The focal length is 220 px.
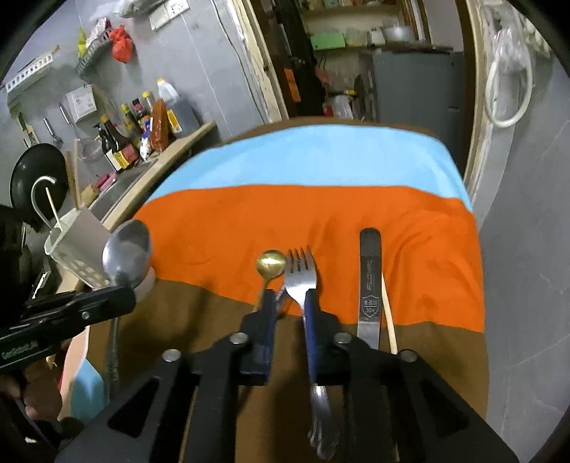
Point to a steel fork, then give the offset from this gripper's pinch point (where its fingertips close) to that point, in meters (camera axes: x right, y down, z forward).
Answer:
(303,274), offset (0.010, -0.014, 0.013)

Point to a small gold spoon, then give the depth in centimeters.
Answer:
[271, 262], 19.8 centimeters

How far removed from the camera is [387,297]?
0.497 feet

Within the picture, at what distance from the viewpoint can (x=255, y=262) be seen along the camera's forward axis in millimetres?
210

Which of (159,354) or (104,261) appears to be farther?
(159,354)

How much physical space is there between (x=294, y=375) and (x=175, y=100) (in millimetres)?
800

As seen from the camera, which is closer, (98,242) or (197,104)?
(98,242)

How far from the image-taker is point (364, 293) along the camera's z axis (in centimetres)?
15.9

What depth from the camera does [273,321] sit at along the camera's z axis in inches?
3.62

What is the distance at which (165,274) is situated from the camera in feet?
0.77

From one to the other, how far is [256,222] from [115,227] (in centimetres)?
39.8

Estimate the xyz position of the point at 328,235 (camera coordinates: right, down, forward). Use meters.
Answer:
(0.040, -0.004, 0.208)

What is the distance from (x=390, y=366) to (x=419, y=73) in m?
1.06

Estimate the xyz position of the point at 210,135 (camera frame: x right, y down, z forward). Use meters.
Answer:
(-0.294, -0.403, 0.735)

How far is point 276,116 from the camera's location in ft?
2.12

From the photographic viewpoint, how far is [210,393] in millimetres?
50

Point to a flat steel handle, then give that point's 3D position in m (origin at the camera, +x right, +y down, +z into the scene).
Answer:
(369, 281), at (0.066, 0.033, 0.163)

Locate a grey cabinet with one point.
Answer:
(417, 86)

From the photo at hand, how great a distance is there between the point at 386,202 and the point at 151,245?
0.742 feet

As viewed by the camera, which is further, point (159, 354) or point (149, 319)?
point (149, 319)

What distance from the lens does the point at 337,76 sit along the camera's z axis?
4.557ft
